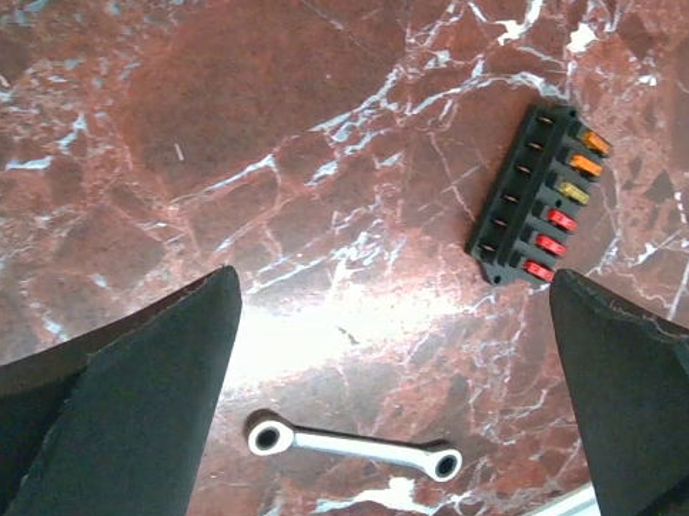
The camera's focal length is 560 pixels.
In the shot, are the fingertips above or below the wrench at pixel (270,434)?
above
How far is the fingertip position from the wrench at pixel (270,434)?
approx 17.3 centimetres
